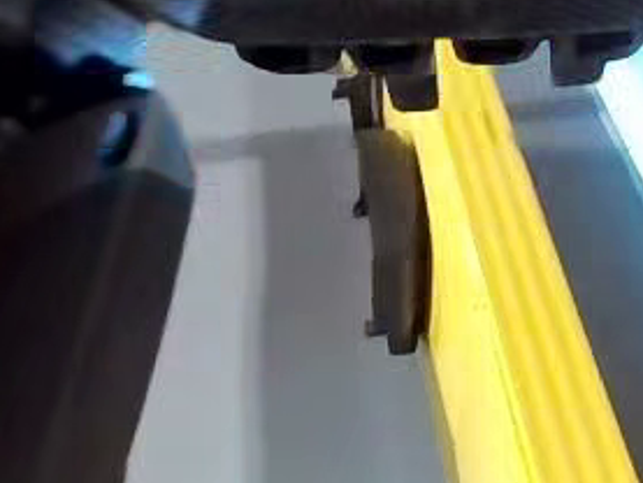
What's the depth to pixel (168, 198)? [cm] Answer in JSON.
=> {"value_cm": 7.4}
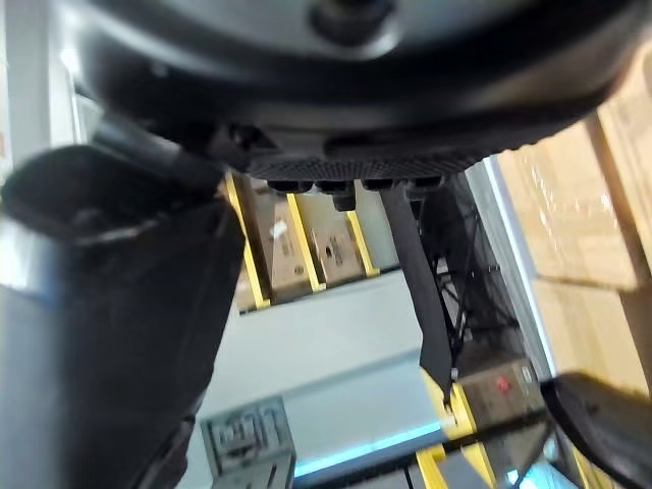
What's the depth to pixel (616, 427)? [cm] Answer in JSON.
=> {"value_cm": 36.4}
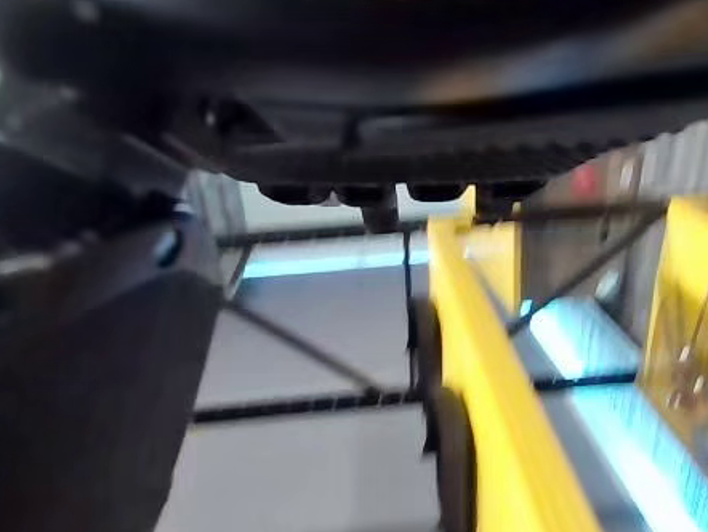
What's the depth to pixel (543, 443)? [cm] Answer in JSON.
=> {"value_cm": 44.7}
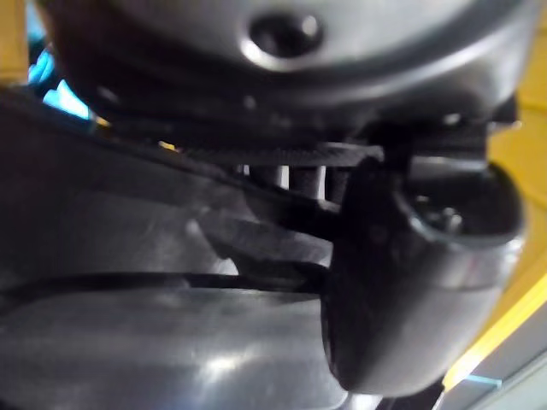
What's the depth to pixel (191, 386)? [cm] Answer in JSON.
=> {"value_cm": 8.5}
